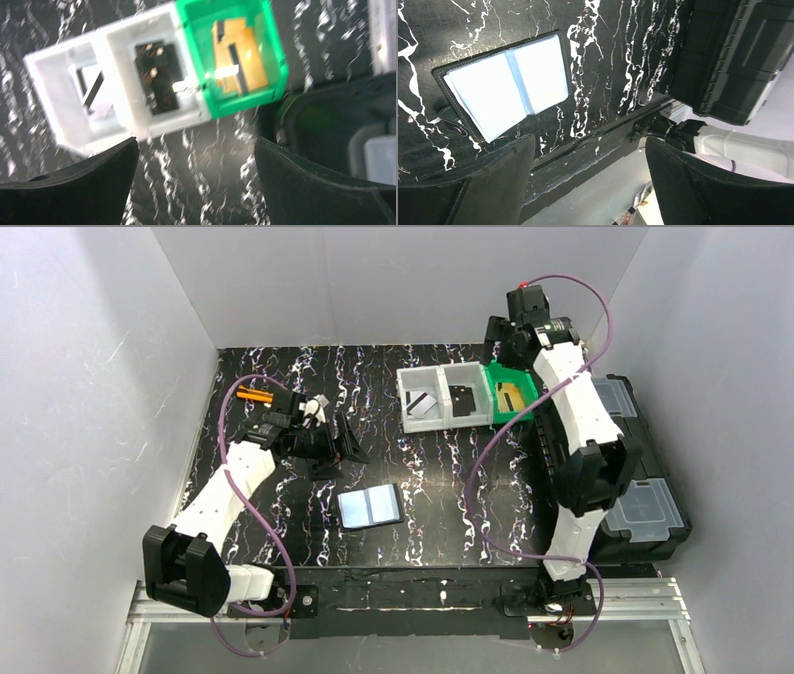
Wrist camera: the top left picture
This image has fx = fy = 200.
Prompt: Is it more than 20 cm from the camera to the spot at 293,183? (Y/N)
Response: N

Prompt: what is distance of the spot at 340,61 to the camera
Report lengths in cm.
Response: about 34.4 cm

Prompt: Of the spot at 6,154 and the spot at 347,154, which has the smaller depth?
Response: the spot at 347,154

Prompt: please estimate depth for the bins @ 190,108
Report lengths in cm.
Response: about 35.4 cm

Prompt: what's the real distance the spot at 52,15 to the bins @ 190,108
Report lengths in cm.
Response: about 30.5 cm

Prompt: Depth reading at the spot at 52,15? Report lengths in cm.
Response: about 36.7 cm

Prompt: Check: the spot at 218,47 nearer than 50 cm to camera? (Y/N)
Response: Y

